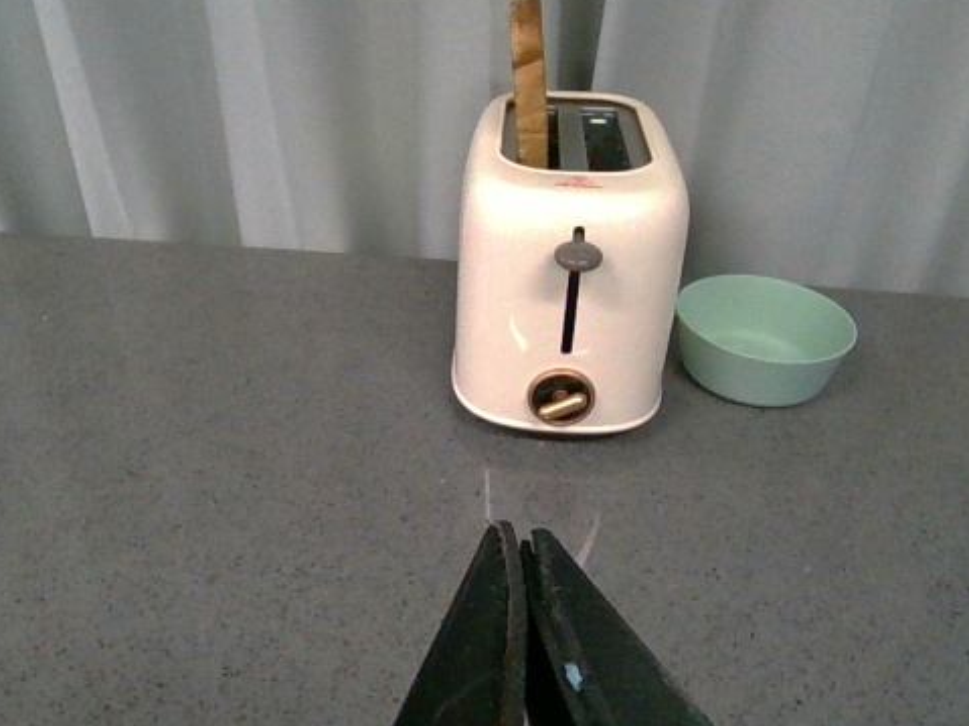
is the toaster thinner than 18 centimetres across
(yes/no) yes
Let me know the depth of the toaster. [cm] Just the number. 41.5
